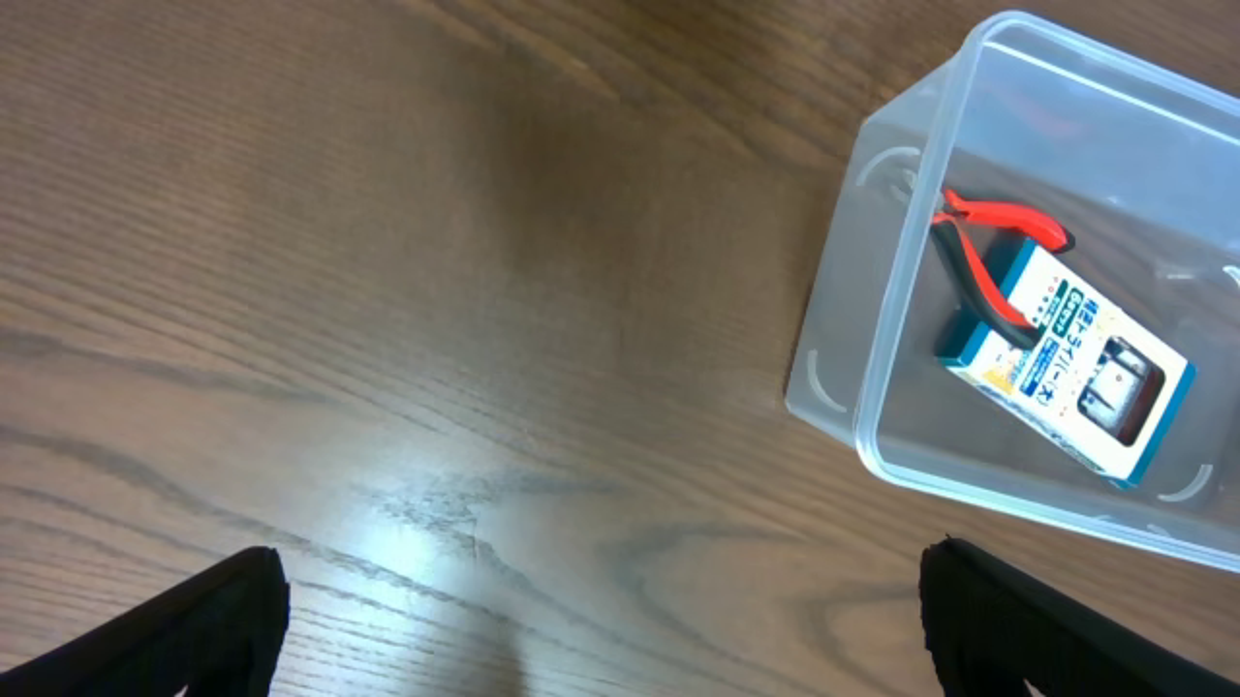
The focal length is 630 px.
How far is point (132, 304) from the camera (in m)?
0.272
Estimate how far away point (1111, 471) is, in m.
0.341
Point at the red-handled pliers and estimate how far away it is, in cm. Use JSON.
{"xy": [1010, 215], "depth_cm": 33.7}
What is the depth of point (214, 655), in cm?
7.8
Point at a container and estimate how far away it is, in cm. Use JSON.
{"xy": [1049, 124], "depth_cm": 29.8}
